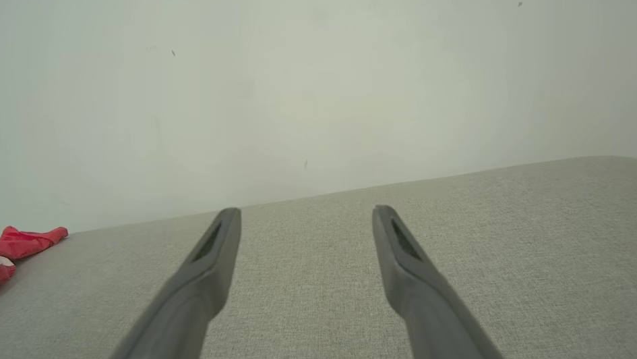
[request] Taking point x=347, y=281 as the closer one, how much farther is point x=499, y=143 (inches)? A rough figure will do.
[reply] 12 in
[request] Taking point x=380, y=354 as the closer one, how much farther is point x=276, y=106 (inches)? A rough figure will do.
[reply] 16 in
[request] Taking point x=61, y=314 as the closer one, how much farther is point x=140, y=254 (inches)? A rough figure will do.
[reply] 4 in
